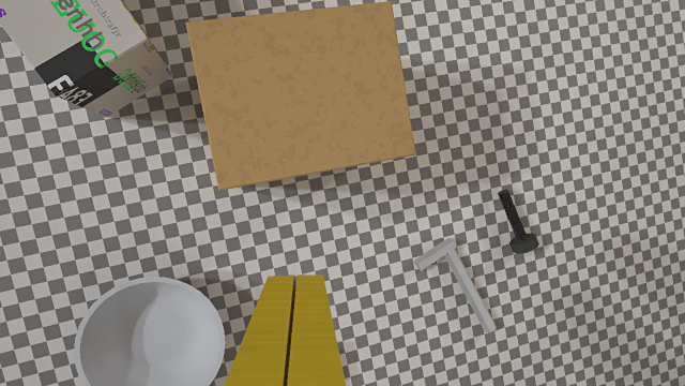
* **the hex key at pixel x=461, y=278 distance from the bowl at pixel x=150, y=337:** 21.1cm
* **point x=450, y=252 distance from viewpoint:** 32.0cm
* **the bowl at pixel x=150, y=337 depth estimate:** 28.2cm
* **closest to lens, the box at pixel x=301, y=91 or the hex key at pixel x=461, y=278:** the box
